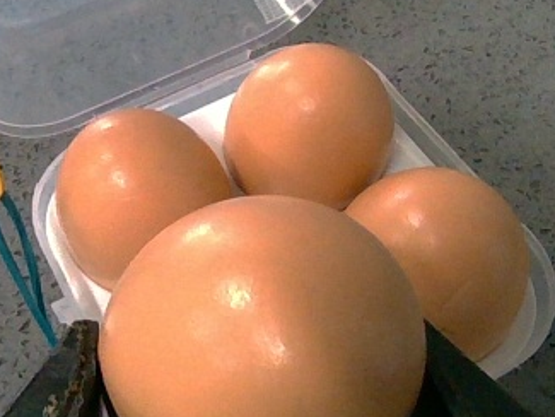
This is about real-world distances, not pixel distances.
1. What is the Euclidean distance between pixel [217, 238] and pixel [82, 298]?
75 mm
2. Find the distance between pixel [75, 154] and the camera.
144 mm
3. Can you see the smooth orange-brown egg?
Yep
